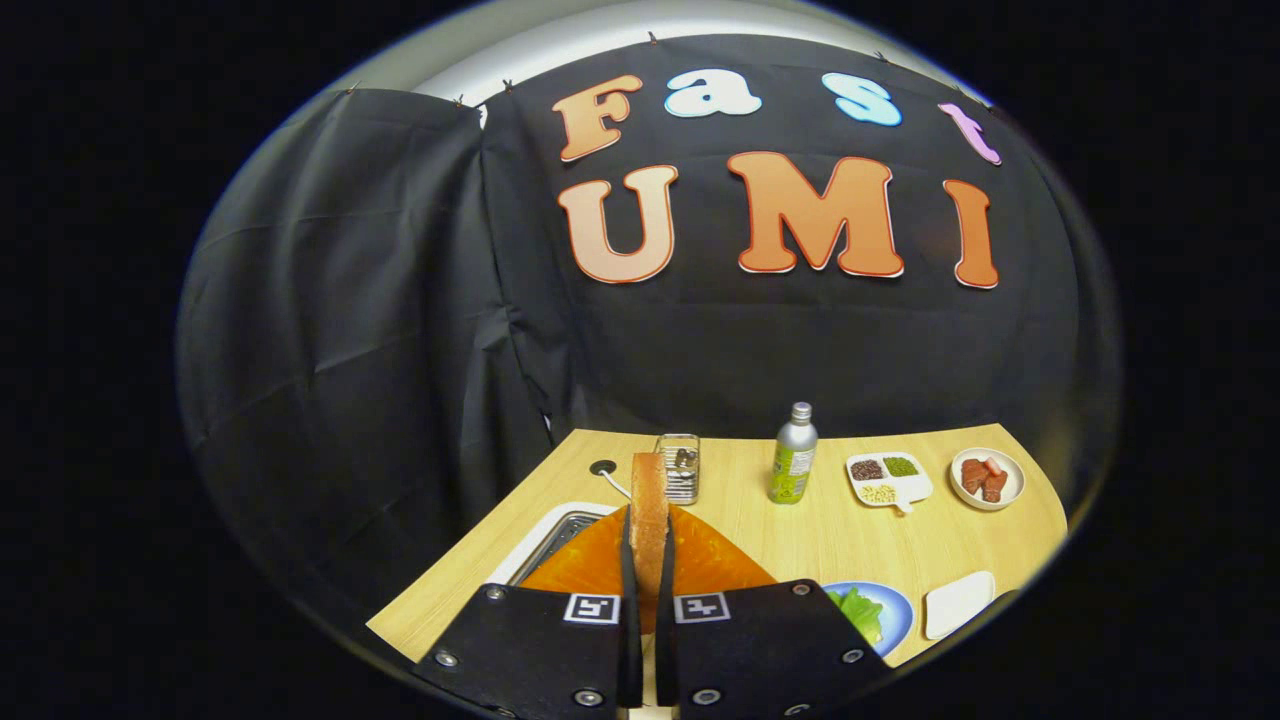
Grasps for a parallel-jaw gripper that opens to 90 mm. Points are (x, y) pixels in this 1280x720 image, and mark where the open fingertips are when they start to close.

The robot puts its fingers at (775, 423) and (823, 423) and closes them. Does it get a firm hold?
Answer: Yes

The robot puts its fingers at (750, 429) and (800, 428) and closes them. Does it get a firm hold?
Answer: No

